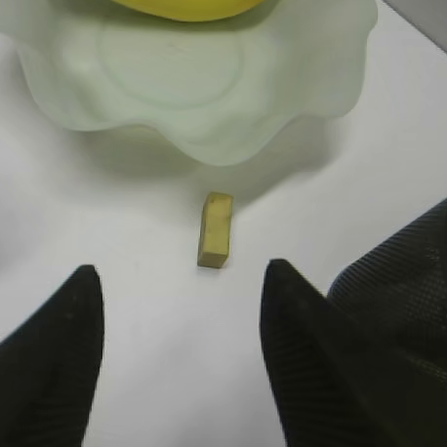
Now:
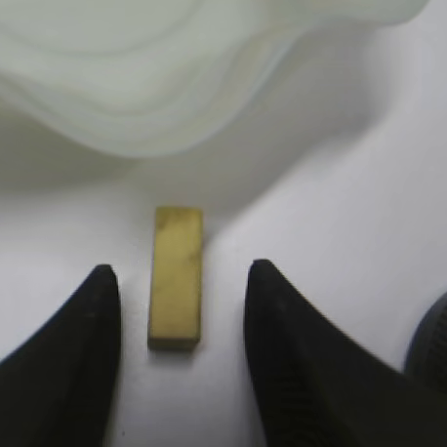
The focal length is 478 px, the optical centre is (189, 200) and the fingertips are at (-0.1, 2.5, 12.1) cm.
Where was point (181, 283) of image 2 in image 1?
[221, 228]
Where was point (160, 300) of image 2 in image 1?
[209, 235]
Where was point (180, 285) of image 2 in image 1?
[220, 229]
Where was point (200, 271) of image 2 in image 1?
[229, 227]
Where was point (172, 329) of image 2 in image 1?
[215, 248]
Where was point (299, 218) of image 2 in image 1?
[283, 209]
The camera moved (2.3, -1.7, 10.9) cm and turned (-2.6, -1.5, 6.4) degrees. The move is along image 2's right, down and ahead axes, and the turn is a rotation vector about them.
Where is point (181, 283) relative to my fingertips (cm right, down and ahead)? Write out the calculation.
Same point in image 1: (221, 228)
Lens distortion: small
Without the rotation = (221, 228) rotated by (2.6, 1.5, -6.4) degrees = (235, 202)
Parallax in y = 202 - 283 = -81 px
Pixels from centre = 202 - 200 = 2 px
Depth = (focal length · move down - pixels from centre · move ahead) / parallax = (478 · (-1.7) - 2 · 10.9) / (-81) = (-812.6 - 21.8) / (-81) = -834.4 / (-81) = 10.3 cm
Right of the camera = (x - centre x) · depth / focal length = (181 - 189) · 10.3 / 478 = -0.2 cm
Down from the camera = (y - centre y) · depth / focal length = (283 - 200) · 10.3 / 478 = 1.8 cm
Offset = (right, down, depth) - fingertips = (-0.2, 1.8, 10.3) - (-0.1, 2.5, 12.1) = (-0.1, -0.7, -1.8) cm
If I closed now, would that point be between the fingertips? maybe
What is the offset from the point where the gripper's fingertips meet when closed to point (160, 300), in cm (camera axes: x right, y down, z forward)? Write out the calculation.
Same point in image 1: (209, 235)
Lens distortion: small
Without the rotation = (209, 235) rotated by (2.6, 1.5, -6.4) degrees = (224, 210)
Parallax in y = 210 - 300 = -90 px
Pixels from centre = 210 - 200 = 10 px
Depth = (focal length · move down - pixels from centre · move ahead) / parallax = (478 · (-1.7) - 10 · 10.9) / (-90) = (-812.6 - 109) / (-90) = -921.6 / (-90) = 10.2 cm
Right of the camera = (x - centre x) · depth / focal length = (160 - 189) · 10.2 / 478 = -0.6 cm
Down from the camera = (y - centre y) · depth / focal length = (300 - 200) · 10.2 / 478 = 2.1 cm
Offset = (right, down, depth) - fingertips = (-0.6, 2.1, 10.2) - (-0.1, 2.5, 12.1) = (-0.5, -0.4, -1.9) cm
If I closed now, would that point be between the fingertips? maybe
